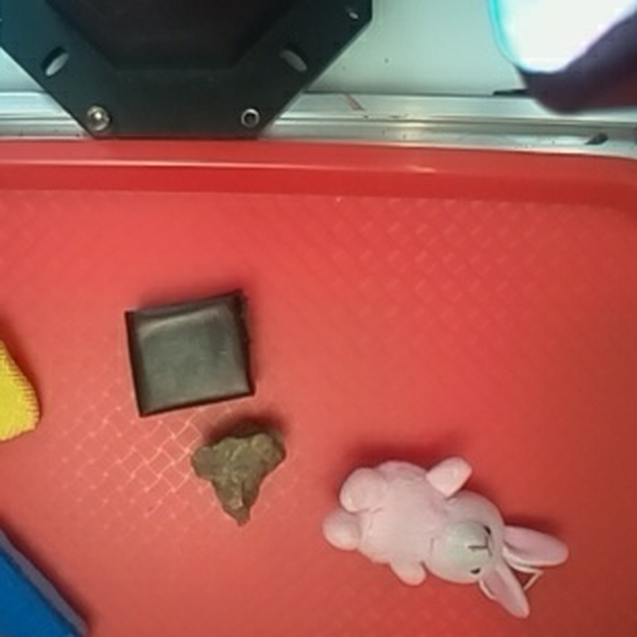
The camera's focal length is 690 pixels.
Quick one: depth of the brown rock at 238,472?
The camera is 10.8 in from the brown rock at 238,472.

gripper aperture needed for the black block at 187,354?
Probably around 1.8 in.

